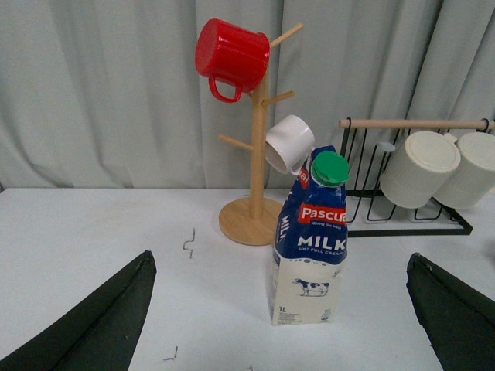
Packing a shelf left to right in the order shown in the photo, does the cup go in after or before the green cap at (x=330, y=166)?
before
Which side of the wooden mug tree, right or left in the image, would need padding to protect it from a sideways knock against the green cap at (x=330, y=166)?
right
A gripper starting at the camera moves straight at a fixed speed. Which of the green cap at (x=330, y=166) or the wooden mug tree takes more time to reach?
the wooden mug tree
If a depth image from this camera shows near things brighter, would the wooden mug tree appear darker than the green cap at (x=330, y=166)?
yes
If rows were numbered upward starting from the bottom edge, which of the cup or the wooden mug tree would be in a lower-numbered row?
the wooden mug tree
